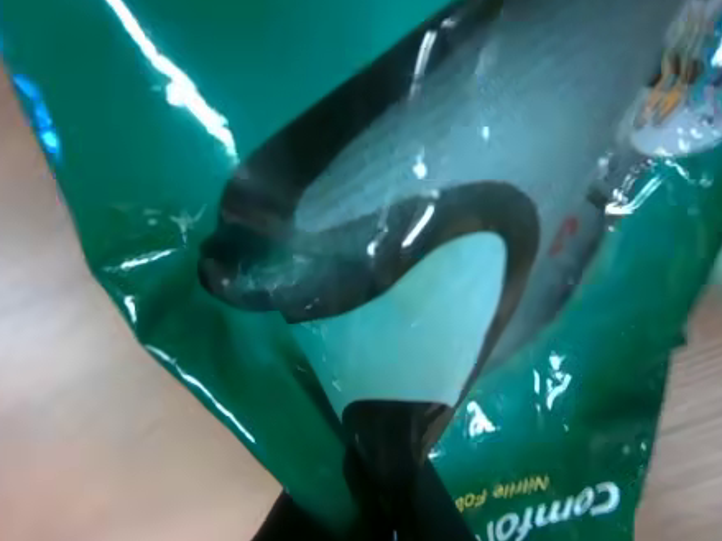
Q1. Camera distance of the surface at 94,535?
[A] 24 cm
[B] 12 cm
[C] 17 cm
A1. A

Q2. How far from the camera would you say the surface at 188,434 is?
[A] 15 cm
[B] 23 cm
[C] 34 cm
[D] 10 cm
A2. B

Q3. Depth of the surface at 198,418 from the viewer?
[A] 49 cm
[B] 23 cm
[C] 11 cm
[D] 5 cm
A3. B

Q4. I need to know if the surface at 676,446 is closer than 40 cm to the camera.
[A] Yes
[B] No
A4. A

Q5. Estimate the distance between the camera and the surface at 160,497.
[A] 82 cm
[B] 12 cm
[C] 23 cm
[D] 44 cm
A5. C

